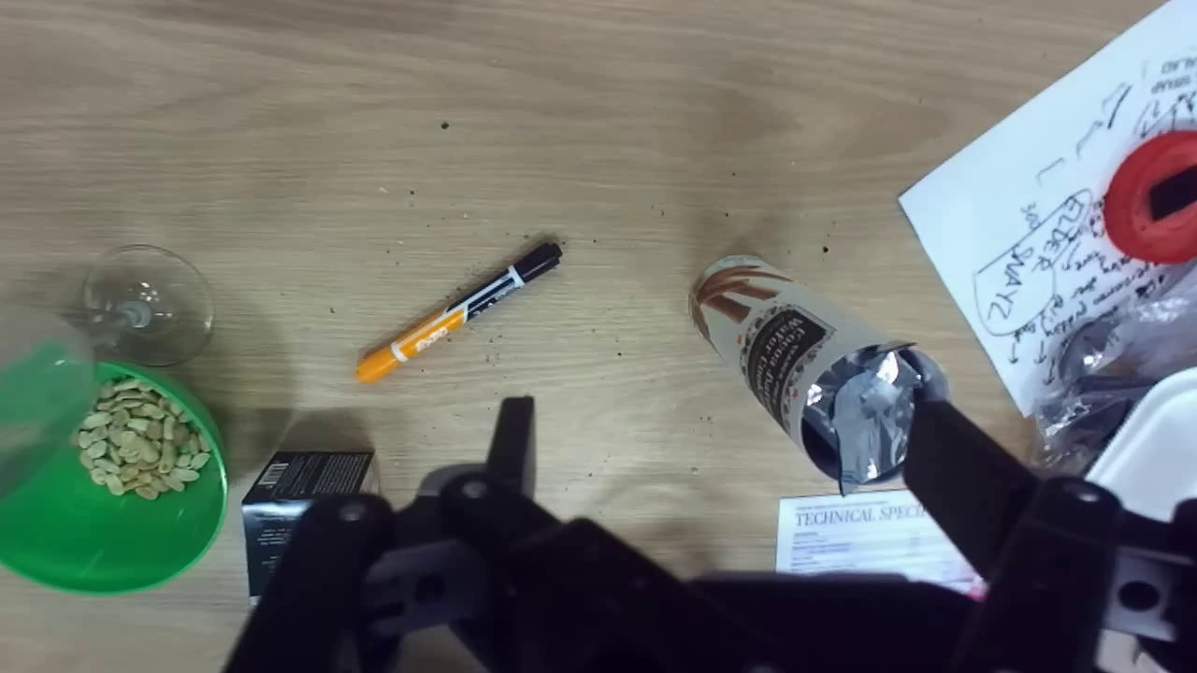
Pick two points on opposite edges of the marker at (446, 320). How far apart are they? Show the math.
Real span: about 15.8 cm
Opposite edges: (357, 378), (559, 248)
Span in pixels = sqrt((559 - 357)^2 + (378 - 248)^2) = 240 px
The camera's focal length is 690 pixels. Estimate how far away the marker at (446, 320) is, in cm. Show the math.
Distance = focal length * real span / span in pixels = 690 * 15.8 / 240 = 45.4 cm
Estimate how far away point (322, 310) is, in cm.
45.1
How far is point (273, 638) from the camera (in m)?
0.081
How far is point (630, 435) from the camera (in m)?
0.500
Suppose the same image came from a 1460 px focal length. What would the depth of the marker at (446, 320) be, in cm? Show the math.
Distance = focal length * real span / span in pixels = 1460 * 15.8 / 240 = 96.1 cm
